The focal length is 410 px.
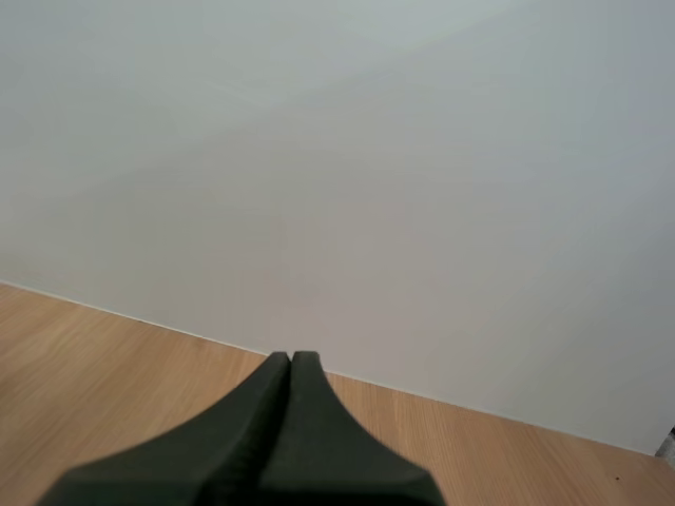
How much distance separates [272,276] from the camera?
0.413 metres

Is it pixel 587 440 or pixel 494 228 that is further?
pixel 587 440

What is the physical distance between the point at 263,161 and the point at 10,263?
292 mm

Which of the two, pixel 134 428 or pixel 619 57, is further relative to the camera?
pixel 619 57

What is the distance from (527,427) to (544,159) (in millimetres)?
295

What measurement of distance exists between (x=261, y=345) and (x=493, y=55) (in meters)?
0.353

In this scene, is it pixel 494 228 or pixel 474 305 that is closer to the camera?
pixel 494 228

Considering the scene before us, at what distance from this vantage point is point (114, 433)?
0.979 ft

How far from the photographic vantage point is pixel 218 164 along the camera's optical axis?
376 millimetres

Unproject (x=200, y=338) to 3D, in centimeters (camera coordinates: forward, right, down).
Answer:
(43.8, -15.0, 8.8)

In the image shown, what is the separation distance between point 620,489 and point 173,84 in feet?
1.879

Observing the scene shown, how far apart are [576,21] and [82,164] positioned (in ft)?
1.470

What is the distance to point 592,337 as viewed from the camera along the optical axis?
42.6 cm

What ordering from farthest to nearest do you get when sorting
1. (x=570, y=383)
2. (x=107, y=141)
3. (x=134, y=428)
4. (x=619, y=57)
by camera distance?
1. (x=570, y=383)
2. (x=107, y=141)
3. (x=619, y=57)
4. (x=134, y=428)

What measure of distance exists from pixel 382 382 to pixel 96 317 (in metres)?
0.309

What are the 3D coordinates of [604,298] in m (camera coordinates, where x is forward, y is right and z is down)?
(0.410, 0.268, 0.042)

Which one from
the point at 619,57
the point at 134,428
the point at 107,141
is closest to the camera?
the point at 134,428

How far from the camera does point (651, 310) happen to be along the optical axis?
0.413 metres

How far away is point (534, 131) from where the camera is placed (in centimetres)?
35.6

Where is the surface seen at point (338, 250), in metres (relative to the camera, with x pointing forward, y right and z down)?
(0.401, -0.002, -0.007)

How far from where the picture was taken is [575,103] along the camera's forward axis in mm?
347

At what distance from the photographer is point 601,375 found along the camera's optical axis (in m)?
0.441

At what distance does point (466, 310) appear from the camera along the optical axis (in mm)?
418
